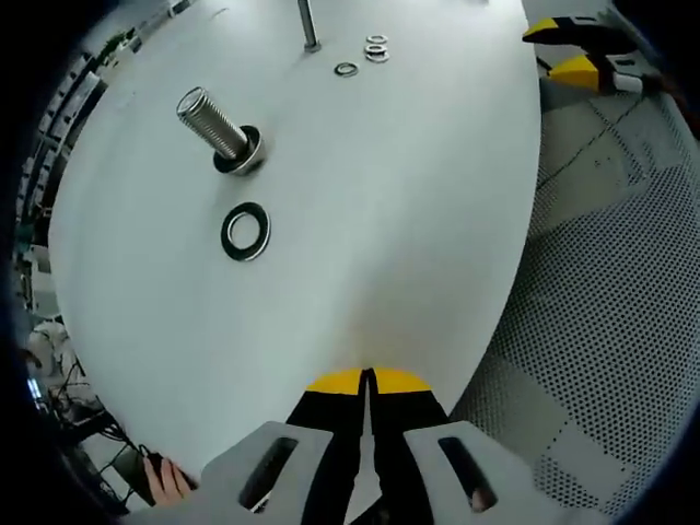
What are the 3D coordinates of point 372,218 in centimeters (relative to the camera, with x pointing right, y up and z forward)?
(0.5, 2.7, 12.7)

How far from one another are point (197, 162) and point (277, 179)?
0.08m

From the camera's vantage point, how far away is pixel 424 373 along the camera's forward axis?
12.1 cm

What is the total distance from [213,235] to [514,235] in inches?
7.67

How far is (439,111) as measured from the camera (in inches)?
5.14

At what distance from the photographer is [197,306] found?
126mm

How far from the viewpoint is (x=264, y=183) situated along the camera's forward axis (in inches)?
5.11

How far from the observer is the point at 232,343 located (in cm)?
12.5

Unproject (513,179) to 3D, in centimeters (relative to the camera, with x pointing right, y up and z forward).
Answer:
(10.3, 5.9, 12.6)

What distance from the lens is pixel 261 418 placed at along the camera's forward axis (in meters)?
0.12

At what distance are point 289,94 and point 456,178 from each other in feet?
0.45

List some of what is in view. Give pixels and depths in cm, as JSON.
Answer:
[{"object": "white bench", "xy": [416, 219], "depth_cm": 12.7}]

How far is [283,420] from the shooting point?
0.12 meters

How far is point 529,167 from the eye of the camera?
4.98 inches

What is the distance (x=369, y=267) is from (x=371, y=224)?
0.93 inches
